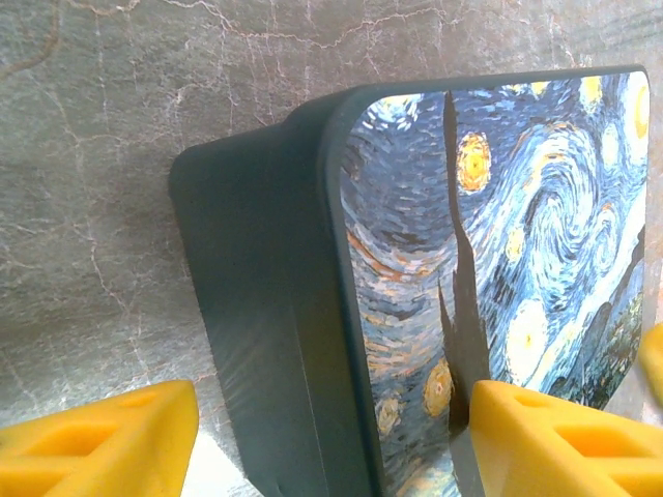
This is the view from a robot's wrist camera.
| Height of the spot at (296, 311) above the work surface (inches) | 2.3 |
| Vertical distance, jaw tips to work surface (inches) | 2.1 |
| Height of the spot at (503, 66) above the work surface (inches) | 0.0 |
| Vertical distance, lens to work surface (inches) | 4.8 |
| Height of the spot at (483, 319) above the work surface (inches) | 2.9 |
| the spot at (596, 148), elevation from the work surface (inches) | 3.0 |
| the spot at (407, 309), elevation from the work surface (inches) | 2.9 |
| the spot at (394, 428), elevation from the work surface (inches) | 2.9 |
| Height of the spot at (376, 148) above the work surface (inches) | 2.9 |
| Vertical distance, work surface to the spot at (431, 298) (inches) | 2.9 |
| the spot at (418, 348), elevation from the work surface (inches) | 2.9 |
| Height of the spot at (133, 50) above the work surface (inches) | 0.0 |
